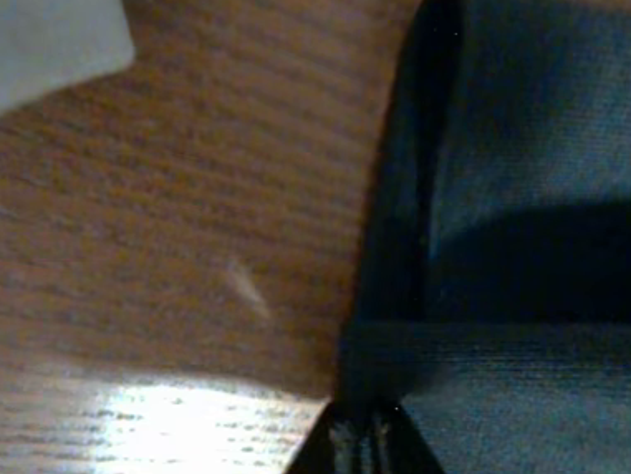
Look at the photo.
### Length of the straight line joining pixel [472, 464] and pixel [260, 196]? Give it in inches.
2.6 inches

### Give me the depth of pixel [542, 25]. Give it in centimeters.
8.4 centimeters

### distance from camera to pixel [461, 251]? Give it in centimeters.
9.6 centimeters

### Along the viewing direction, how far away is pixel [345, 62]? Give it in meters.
0.082 meters

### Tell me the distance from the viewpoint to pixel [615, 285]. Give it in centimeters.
10.8 centimeters

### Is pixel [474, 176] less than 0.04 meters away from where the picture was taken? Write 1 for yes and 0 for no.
0

